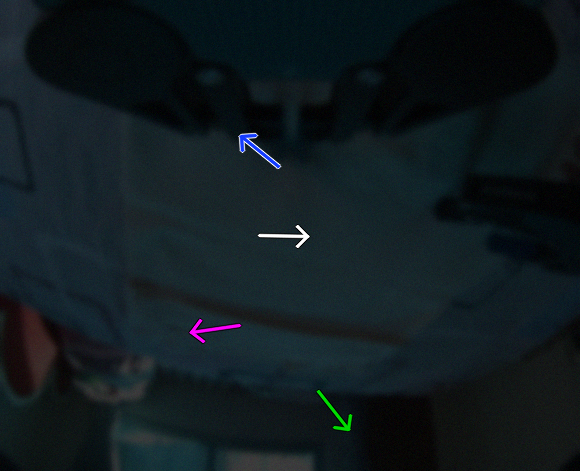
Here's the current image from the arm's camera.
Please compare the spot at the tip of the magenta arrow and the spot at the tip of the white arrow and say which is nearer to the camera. The spot at the tip of the white arrow
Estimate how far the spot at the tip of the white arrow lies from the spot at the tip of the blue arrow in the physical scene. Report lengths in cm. 13 cm
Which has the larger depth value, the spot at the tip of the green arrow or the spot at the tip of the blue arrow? The spot at the tip of the green arrow
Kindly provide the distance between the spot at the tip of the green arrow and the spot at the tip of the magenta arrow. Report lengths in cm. 210 cm
